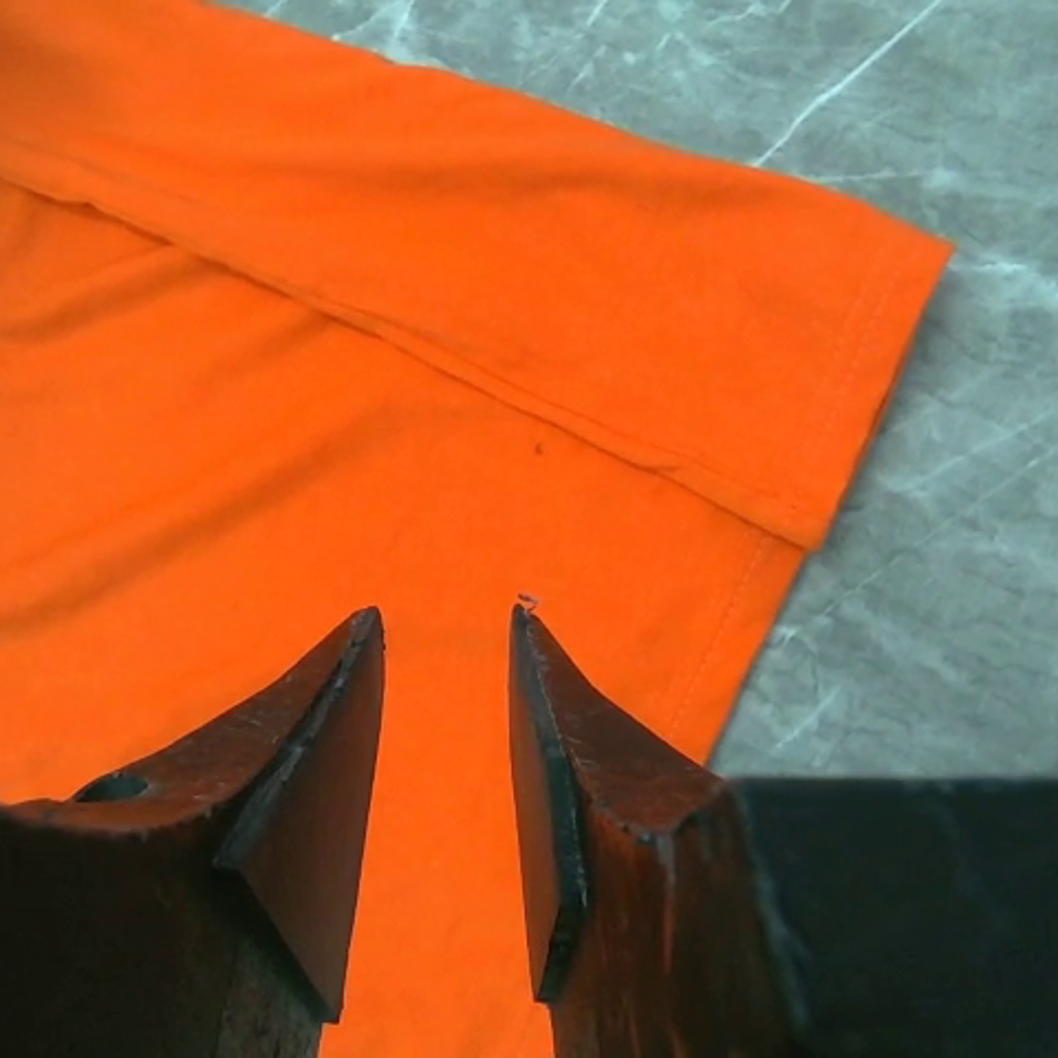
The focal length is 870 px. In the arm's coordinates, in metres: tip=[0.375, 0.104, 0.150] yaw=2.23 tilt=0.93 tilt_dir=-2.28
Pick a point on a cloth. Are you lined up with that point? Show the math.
Cloth: at (195, 331)
Where the gripper would land if lowered vertically: (566, 593)
Offset right in the picture ≈ -0.135 m
Offset up in the picture ≈ 0.092 m
Picture right, in the arm's axes = (cos(yaw), sin(yaw)) = (cos(2.23), sin(2.23)) = (-0.612, 0.790)
Picture up, in the arm's axes = (-sin(yaw), cos(yaw)) = (-0.790, -0.612)
Move = offset right × picture right + offset up × picture up = -0.135 × (-0.612, 0.790) + 0.092 × (-0.790, -0.612) = (0.010, -0.163) m
Target = tip + move = (0.375, 0.104) + (0.010, -0.163) = (0.385, -0.059) m
Length of the move = √(0.010² + (-0.163)²) = 0.163 m
Lined up (within 0.02 m)? 0.163 ≥ 0.02, so no
